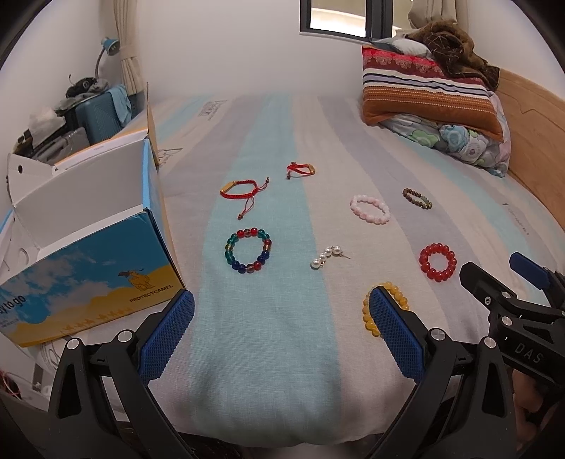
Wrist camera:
How far away from the viewer does the spot at pixel (220, 118) sit, in inches? Round it.
Answer: about 31 in
distance from camera to the spot at pixel (312, 85), in inches? Round it.
Answer: about 40 in
How far away does the spot at pixel (153, 256) sit from the point where this was shot, in inches? Round it.
Answer: about 7 in
Distance of the spot at pixel (285, 95) from the lens, in inches? Round it.
Answer: about 41 in
How far off is the spot at pixel (153, 256) from the spot at pixel (312, 85), in inches? Round it.
Answer: about 49 in
Based on this photo, what's the distance between the spot at pixel (253, 303) and the spot at pixel (285, 95), in inches? Round it.
Answer: about 46 in
Compare the depth of the spot at pixel (225, 84) and the spot at pixel (253, 303); which is closer to the camera?
Answer: the spot at pixel (253, 303)
Depth to the spot at pixel (252, 303), please. I need it in inches. Round it.
Answer: about 9 in
